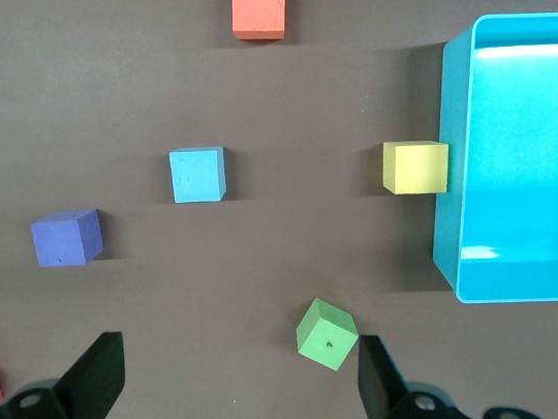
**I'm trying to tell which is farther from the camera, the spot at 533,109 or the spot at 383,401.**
the spot at 533,109

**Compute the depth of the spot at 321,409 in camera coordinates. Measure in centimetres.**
about 63.0 centimeters

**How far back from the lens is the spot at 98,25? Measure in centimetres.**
about 49.6 centimeters

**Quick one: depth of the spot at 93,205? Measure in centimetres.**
about 55.3 centimeters

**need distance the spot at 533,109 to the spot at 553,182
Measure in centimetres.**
about 10.5 centimeters

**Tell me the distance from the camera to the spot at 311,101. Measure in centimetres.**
about 51.9 centimeters

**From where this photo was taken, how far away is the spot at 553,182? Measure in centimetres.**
about 54.3 centimeters

